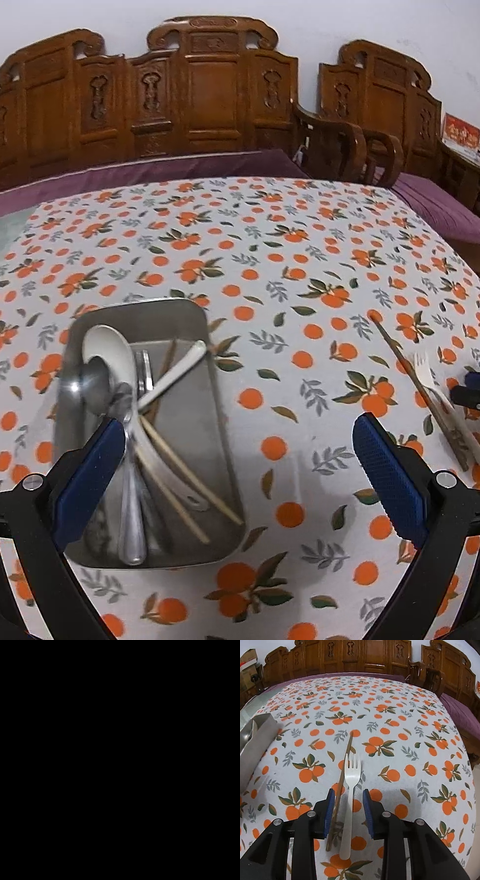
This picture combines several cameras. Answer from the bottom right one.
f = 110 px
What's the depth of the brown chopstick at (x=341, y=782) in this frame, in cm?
16.6cm

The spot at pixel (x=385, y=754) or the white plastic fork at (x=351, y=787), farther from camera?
the spot at pixel (x=385, y=754)

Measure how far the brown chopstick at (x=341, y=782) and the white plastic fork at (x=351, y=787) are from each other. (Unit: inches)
0.7in

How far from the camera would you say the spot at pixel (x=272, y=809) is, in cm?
13.4cm

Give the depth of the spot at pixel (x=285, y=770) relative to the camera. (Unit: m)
0.175m

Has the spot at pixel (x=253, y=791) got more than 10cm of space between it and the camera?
yes

